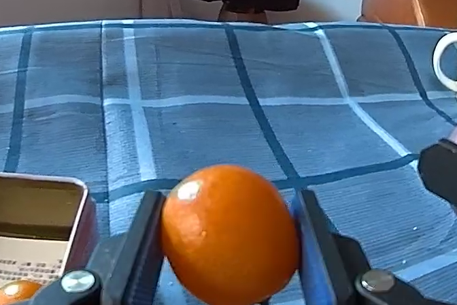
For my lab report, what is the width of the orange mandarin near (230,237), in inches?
1.3 in
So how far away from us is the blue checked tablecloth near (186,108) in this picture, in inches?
13.9 in
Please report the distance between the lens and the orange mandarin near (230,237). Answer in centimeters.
9.5 cm
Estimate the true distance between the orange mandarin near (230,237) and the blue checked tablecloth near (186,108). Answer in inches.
10.3 in
